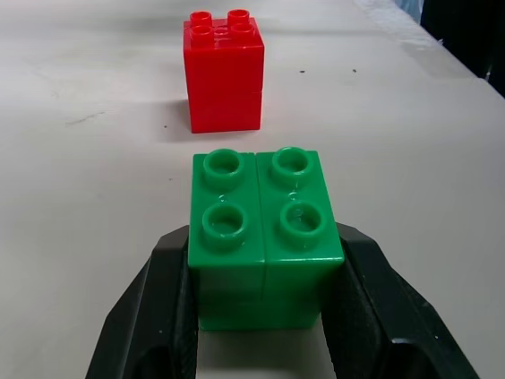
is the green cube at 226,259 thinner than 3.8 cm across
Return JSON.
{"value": true}
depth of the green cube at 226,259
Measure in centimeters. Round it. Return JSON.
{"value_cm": 7}
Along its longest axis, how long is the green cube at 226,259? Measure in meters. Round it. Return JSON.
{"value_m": 0.04}
